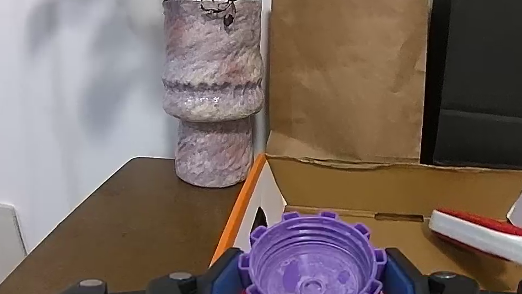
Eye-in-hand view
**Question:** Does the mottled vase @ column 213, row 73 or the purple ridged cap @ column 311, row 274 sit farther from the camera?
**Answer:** the mottled vase

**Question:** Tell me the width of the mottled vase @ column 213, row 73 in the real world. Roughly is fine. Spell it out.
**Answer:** twelve centimetres

